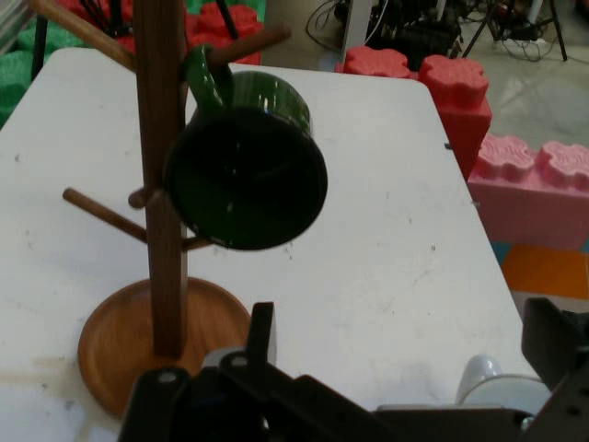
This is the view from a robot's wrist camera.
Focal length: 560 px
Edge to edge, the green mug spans 8.0 centimetres.
